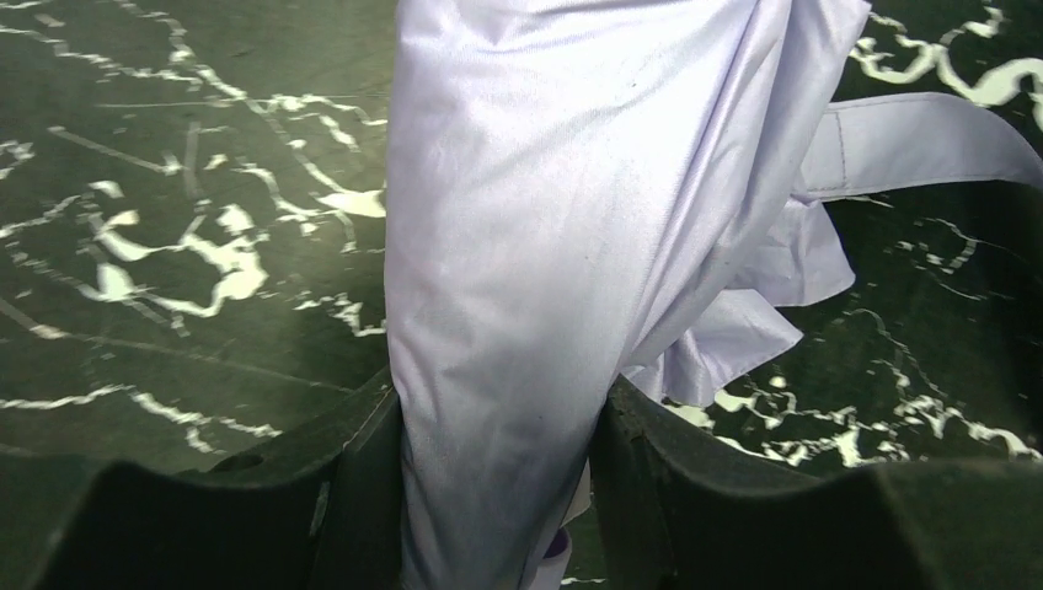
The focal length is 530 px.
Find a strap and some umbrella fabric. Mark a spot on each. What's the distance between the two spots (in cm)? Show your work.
Strap: pixel (903, 140), depth ≈ 16.7 cm
Umbrella fabric: pixel (610, 228), depth ≈ 10.3 cm
Gap across the image ≈ 11.2 cm
Depth gap = 16.7 − 10.3 = 6.4 cm
Total distance = √(gap across the image² + depth gap²) = √(11.2² + 6.4²) = 12.9 cm
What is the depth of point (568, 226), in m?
0.102
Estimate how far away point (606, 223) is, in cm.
10.2
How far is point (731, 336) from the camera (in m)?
0.150
